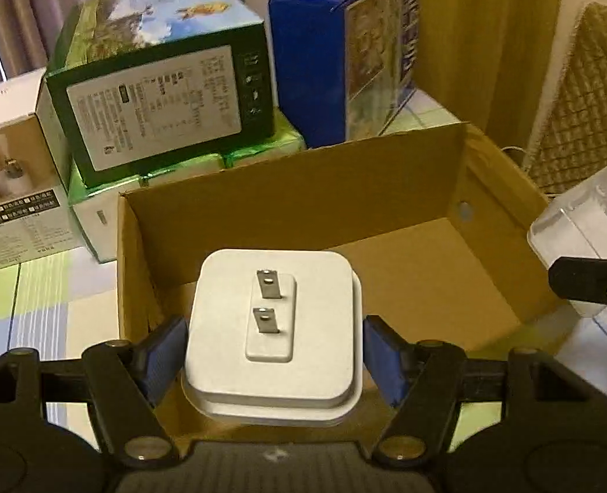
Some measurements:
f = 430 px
The distance between the lens and pixel (556, 171) is 87 cm.
The photo places the white plug adapter at (272, 344) at a depth of 14 cm.
Along the camera's viewing axis, pixel (578, 401) is 7 cm out.
The distance of pixel (223, 68) from the cardboard box at (287, 187) is about 13 cm.
The depth of the cardboard box at (287, 187) is 41 cm.
Relative to the camera, pixel (223, 68) sits at a depth of 39 cm.
Between pixel (448, 46) and pixel (267, 191), the object deeper in the scene is pixel (448, 46).
From the viewpoint of this photo, pixel (141, 364) is 10 cm away.
